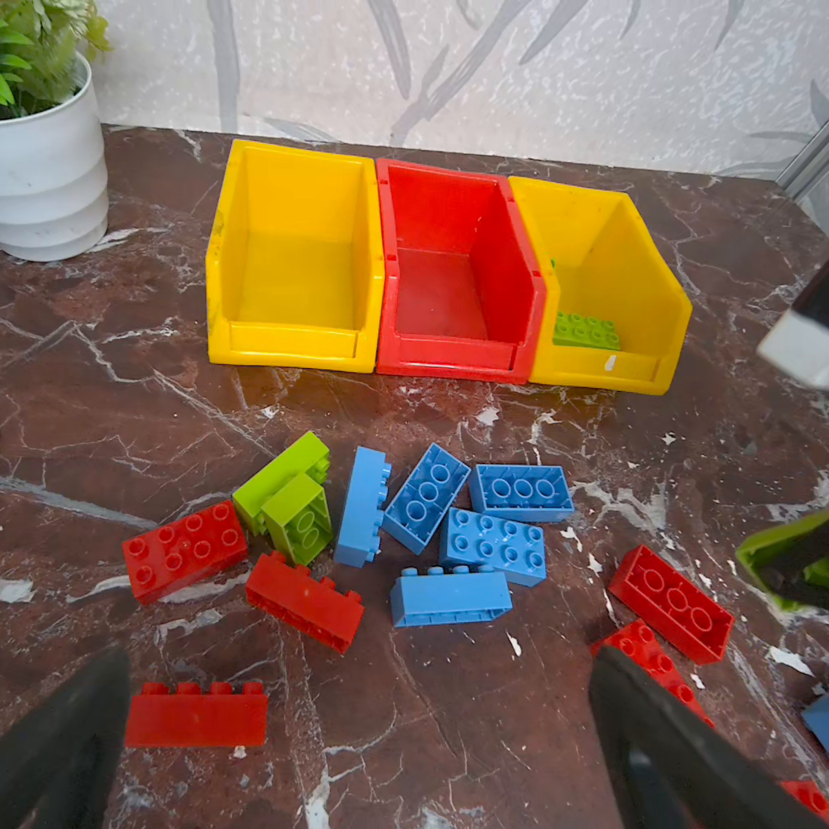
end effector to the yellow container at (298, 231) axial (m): 0.410
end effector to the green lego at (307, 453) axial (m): 0.194
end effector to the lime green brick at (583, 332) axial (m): 0.325
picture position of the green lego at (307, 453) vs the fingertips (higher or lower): higher
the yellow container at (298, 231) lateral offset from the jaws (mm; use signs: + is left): 51
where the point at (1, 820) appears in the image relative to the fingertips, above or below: below
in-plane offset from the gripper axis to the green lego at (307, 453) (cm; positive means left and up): (2.9, -6.7)
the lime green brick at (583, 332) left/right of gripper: right
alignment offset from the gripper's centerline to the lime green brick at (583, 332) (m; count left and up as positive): (-0.200, -0.035)
